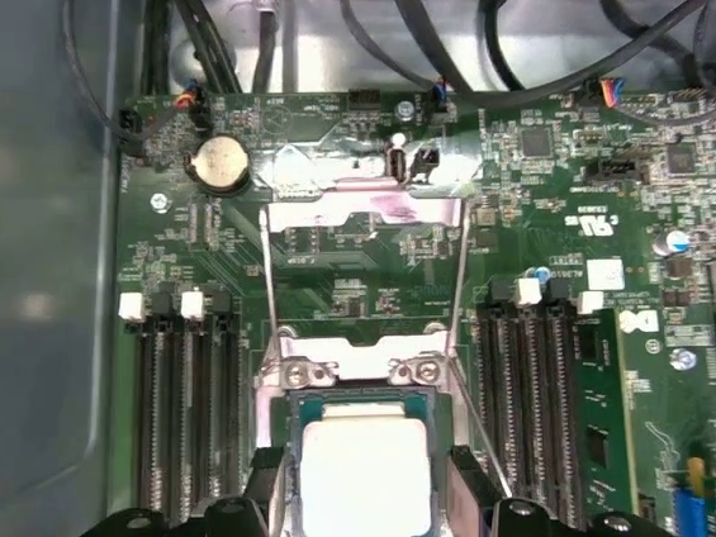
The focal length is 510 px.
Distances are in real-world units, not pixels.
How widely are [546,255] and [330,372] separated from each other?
9.3 centimetres

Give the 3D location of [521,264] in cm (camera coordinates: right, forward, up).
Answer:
(6.2, 19.3, 0.2)

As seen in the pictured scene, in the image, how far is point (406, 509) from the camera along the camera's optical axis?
0.171 m

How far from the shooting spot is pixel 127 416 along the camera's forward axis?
0.572 feet

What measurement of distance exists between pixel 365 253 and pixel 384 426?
6.2cm

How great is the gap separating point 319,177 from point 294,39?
2.74 inches

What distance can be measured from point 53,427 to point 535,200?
0.182 meters

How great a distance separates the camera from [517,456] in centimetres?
18.1

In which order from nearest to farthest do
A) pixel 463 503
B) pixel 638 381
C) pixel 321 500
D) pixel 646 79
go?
pixel 463 503, pixel 321 500, pixel 638 381, pixel 646 79

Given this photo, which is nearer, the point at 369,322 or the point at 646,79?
the point at 369,322

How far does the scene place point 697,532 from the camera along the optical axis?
0.176 m

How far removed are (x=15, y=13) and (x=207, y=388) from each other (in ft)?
0.417

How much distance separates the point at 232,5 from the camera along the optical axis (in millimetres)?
218

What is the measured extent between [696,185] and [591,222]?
46 mm

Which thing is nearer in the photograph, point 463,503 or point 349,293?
point 463,503

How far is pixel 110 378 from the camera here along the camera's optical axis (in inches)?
6.93

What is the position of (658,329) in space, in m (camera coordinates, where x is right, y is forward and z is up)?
(0.113, 0.193, -0.023)

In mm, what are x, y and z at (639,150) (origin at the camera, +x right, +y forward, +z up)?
(112, 202, 47)

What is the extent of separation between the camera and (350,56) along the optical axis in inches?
8.45

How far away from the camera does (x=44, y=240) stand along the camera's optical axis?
14.2 cm

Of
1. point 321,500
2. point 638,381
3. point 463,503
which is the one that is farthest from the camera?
point 638,381

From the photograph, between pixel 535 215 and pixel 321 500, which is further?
pixel 535 215

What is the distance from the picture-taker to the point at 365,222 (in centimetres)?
19.1
